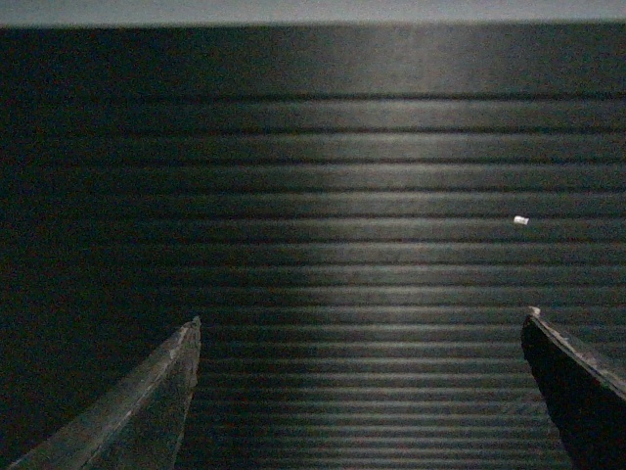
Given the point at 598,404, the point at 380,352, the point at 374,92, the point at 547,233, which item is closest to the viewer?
the point at 598,404

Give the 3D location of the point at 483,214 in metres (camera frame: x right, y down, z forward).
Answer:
(0.126, -0.023, 0.306)

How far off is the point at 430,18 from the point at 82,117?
242mm

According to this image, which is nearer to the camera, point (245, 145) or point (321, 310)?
point (245, 145)

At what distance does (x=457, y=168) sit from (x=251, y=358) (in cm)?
25.6

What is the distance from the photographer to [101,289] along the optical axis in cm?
34.0

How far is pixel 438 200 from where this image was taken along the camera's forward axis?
0.988 feet

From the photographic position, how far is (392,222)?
0.311 m

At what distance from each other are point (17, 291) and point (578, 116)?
0.467 m

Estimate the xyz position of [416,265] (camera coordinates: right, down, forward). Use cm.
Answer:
(7.9, 1.8, 33.0)

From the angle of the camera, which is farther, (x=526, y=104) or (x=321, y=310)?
(x=321, y=310)

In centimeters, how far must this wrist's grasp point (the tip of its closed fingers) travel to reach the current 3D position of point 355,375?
31.4

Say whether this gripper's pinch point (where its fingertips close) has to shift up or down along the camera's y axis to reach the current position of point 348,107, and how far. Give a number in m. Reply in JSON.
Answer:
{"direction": "up", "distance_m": 0.117}

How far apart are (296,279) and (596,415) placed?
0.896 feet

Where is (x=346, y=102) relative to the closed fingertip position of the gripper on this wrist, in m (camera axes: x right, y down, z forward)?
(0.008, -0.120, 0.169)

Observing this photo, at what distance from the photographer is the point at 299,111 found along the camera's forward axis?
273 millimetres

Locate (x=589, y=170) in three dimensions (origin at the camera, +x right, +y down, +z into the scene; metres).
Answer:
(0.196, -0.054, 0.288)

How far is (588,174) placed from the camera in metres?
0.290

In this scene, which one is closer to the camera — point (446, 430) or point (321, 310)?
point (321, 310)

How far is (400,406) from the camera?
0.423 m

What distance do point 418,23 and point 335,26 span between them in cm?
5.1

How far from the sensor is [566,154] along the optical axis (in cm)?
28.2

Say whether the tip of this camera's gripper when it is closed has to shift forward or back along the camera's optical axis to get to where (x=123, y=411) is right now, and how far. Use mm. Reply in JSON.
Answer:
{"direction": "back", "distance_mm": 32}

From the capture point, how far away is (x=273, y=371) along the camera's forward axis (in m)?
0.394

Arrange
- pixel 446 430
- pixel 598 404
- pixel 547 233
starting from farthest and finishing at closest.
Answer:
1. pixel 446 430
2. pixel 547 233
3. pixel 598 404

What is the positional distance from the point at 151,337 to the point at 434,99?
0.321 meters

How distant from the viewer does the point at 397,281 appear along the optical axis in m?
0.338
